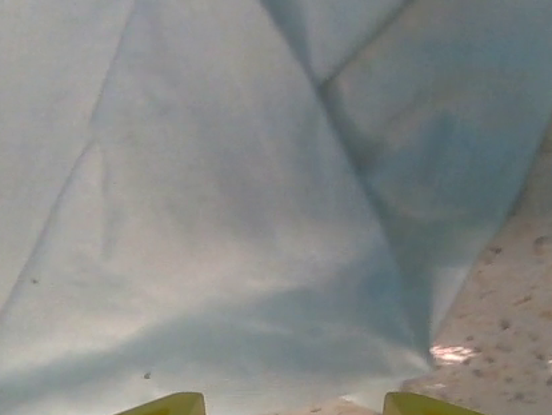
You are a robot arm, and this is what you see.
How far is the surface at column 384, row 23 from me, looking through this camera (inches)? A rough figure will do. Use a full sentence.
Relative to the camera, the surface at column 384, row 23 sits at a depth of 5 inches.
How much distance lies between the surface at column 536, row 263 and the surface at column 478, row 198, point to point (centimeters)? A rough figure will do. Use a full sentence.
The surface at column 536, row 263 and the surface at column 478, row 198 are 2 centimeters apart.
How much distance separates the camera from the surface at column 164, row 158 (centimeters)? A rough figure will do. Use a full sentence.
The surface at column 164, row 158 is at a depth of 16 centimeters.
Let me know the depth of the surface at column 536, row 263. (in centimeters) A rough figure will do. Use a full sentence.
Along the camera's viewing axis, the surface at column 536, row 263 is 13 centimeters out.
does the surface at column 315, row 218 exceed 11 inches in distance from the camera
no
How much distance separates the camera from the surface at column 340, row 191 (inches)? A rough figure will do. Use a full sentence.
The surface at column 340, row 191 is at a depth of 6 inches.
